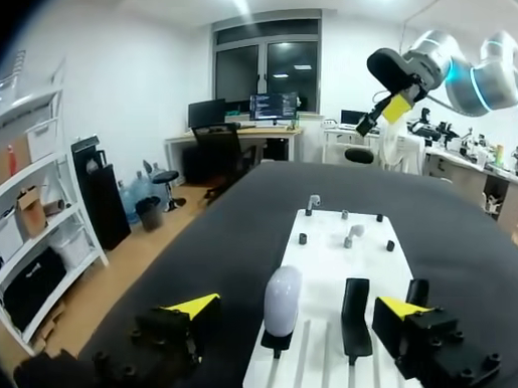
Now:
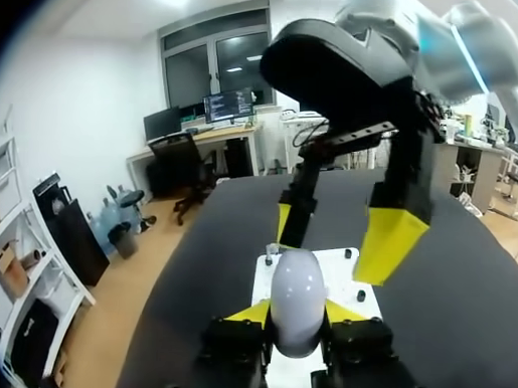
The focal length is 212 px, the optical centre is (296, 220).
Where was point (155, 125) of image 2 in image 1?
[199, 113]
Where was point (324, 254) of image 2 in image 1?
[359, 216]
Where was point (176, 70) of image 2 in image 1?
[225, 66]
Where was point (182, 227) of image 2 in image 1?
hidden
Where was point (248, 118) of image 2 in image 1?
[291, 121]
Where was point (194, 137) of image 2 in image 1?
[237, 130]
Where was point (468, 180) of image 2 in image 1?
[493, 210]
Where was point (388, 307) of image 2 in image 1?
[414, 261]
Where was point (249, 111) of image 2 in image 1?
[293, 115]
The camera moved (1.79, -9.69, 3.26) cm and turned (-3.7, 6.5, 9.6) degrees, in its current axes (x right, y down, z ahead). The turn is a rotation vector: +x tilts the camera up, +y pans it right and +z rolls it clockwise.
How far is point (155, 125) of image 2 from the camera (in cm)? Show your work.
Same point in image 1: (199, 113)
Lens distortion: too large to triangulate
Estimated depth ≈ 198.9 cm
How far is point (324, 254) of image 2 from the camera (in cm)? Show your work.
Same point in image 1: (359, 216)
Lens distortion: small
Without the rotation = (359, 216) rotated by (3.7, -6.5, -9.6) degrees = (331, 194)
Shift in y = 194 - 254 = -60 px
Pixels from centre = 194 - 220 = -26 px
Depth = (focal length × move down - pixels from centre × move ahead) / shift = (212 × (-9.69) - (-26) × 3.26) / (-60) = (-2054.28 - (-84.76)) / (-60) = -1969.52 / (-60) = 32.8 cm
